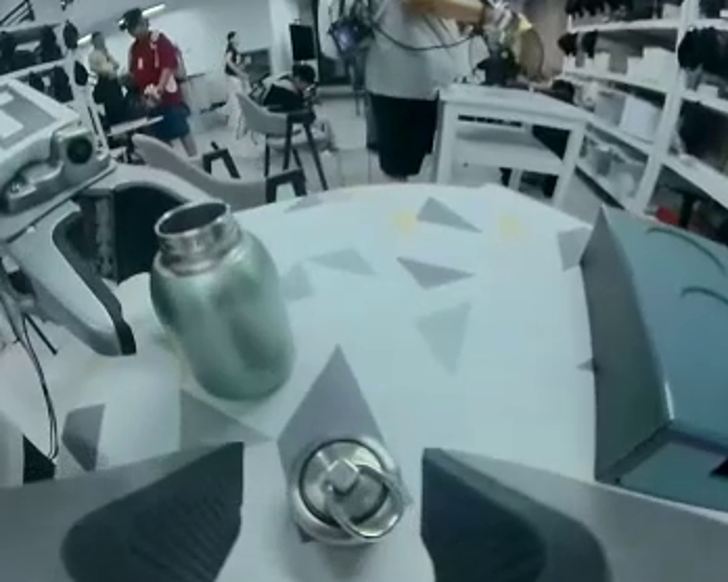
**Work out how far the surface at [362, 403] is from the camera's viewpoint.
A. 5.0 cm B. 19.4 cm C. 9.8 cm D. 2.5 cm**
B.

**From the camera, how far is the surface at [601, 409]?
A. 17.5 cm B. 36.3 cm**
A.

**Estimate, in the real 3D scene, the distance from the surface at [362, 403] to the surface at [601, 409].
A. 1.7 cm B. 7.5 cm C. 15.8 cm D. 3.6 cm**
C.

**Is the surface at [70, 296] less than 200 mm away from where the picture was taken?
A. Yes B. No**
A.

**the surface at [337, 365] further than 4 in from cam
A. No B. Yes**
B.

